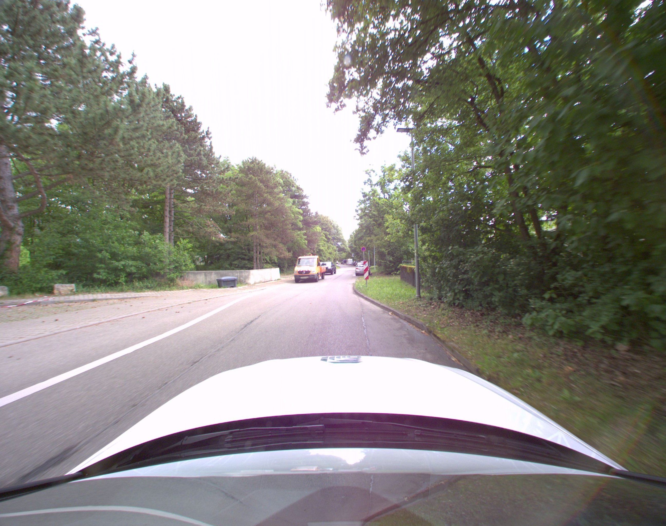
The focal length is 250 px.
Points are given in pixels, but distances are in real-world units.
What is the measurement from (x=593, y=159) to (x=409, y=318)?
4.67 meters

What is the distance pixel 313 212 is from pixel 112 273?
92.7ft

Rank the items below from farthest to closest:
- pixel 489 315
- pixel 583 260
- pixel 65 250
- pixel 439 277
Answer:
pixel 65 250 > pixel 439 277 > pixel 489 315 > pixel 583 260

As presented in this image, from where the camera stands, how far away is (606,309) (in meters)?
3.16

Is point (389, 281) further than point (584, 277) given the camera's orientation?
Yes

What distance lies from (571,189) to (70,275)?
19209 millimetres

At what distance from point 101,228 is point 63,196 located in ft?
19.2

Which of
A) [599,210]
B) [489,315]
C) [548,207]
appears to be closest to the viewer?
[599,210]

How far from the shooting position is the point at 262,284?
18.3m

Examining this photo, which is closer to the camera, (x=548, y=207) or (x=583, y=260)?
(x=548, y=207)

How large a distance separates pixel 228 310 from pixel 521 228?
8.91 metres

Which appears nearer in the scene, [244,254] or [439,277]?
[439,277]

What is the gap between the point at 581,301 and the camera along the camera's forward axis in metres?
3.45

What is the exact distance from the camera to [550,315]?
3646 mm

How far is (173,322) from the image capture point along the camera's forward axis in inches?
272

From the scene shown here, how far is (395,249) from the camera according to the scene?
23002 mm

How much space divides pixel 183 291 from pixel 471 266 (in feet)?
46.6

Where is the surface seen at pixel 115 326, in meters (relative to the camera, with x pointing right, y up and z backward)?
(-5.91, -1.70, -6.62)

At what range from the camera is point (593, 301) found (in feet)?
11.2

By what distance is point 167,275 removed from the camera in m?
15.4

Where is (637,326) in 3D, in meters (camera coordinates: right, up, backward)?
(4.02, -0.86, -3.34)

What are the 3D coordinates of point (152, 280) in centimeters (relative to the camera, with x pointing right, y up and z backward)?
(-1083, -110, -1460)

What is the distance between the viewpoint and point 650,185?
2.10 meters
